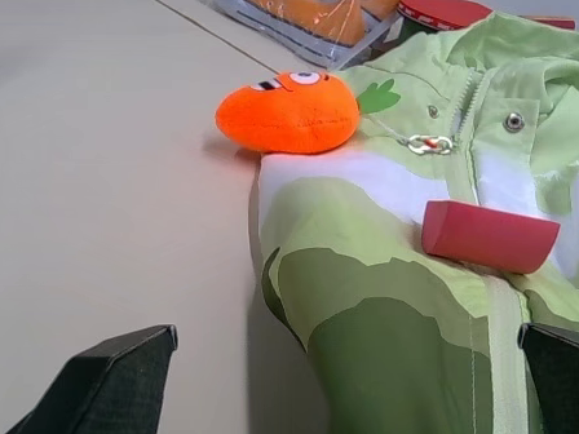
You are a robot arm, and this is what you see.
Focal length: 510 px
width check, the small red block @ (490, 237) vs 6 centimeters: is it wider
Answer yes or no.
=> no
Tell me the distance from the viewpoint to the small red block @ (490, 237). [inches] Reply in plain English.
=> Relative to the camera, the small red block @ (490, 237) sits at a depth of 7.9 inches.
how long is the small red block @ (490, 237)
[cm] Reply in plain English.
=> Physically, the small red block @ (490, 237) is about 5.0 centimeters in length.
